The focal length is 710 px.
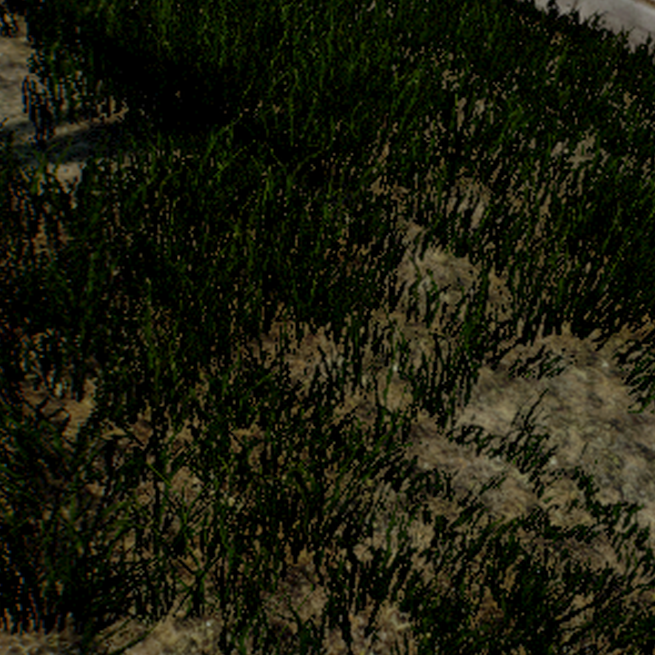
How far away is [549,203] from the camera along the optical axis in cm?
575

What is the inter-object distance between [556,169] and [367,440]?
3.71 metres

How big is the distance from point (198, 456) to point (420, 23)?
601 cm

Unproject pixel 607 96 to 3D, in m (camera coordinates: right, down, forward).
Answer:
(3.23, -2.67, 7.67)

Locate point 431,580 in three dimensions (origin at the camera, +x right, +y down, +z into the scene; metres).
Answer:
(0.43, 1.00, 2.80)

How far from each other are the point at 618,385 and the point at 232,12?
4804 mm

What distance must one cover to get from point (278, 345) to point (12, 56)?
134 inches

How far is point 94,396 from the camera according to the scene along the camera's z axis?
11.6 ft

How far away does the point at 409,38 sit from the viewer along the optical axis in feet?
24.8

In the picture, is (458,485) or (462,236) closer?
(458,485)

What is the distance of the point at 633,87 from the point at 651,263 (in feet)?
15.2

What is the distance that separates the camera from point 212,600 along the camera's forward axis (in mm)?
2875

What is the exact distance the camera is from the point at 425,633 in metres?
2.63

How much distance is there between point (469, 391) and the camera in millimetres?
3694

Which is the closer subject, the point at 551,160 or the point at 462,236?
the point at 462,236

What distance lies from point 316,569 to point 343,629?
0.94 ft

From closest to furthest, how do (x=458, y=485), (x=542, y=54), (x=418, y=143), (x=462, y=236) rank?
1. (x=458, y=485)
2. (x=462, y=236)
3. (x=418, y=143)
4. (x=542, y=54)

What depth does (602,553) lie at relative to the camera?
3.25 metres

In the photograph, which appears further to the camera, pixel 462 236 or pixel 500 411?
pixel 462 236

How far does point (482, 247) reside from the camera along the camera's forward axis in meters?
4.65

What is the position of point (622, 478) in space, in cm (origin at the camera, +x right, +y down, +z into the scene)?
(160, 82, 362)

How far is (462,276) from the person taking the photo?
473 cm

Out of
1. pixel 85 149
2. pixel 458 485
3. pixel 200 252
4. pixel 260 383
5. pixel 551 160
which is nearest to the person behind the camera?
pixel 260 383
